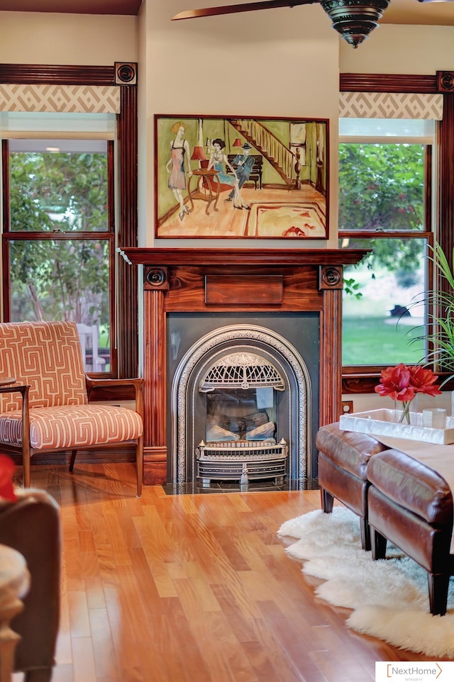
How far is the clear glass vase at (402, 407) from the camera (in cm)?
385.7
